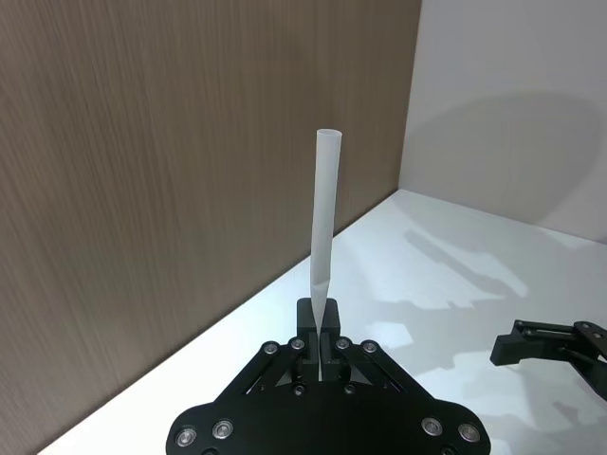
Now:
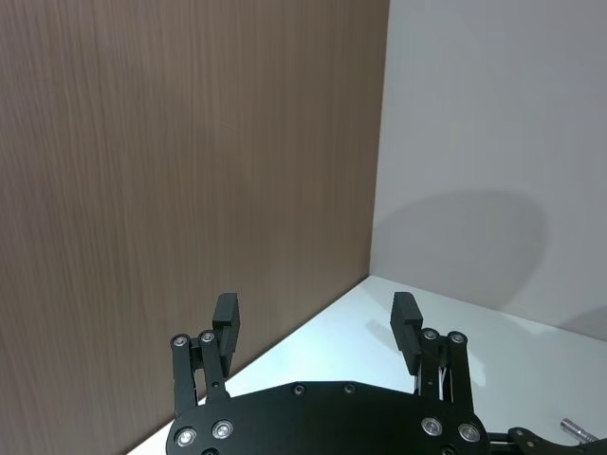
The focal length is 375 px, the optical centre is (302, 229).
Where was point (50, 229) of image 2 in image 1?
[76, 135]
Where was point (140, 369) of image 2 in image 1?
[179, 279]
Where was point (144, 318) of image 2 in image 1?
[179, 229]
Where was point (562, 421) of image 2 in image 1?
hidden
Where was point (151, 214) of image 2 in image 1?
[179, 120]
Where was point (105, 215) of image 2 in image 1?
[132, 120]
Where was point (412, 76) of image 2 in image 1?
out of view
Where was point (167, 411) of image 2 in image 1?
[206, 318]
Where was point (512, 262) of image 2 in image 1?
[556, 173]
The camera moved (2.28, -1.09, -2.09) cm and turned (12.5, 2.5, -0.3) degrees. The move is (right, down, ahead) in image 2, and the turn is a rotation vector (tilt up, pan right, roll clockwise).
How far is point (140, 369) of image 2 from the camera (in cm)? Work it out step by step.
Same point in image 1: (179, 279)
Lens distortion: small
With the camera's turn undone = (179, 279) rotated by (-12.5, -2.5, 0.3) degrees = (153, 367)
Disparity in x = 153 − 140 = 13 px
Pixels from centre = 153 − 302 = -149 px
Depth = (focal length × move right − pixels from centre × move ahead) ÷ disparity = (375 × 2.28 − (-149) × (-2.09)) ÷ 13 = (855 − 311.41) ÷ 13 = 543.59 ÷ 13 = 41.8 cm
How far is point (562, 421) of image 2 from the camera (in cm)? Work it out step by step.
Same point in image 1: hidden, so can't triangulate
Depth ≈ 46.1 cm
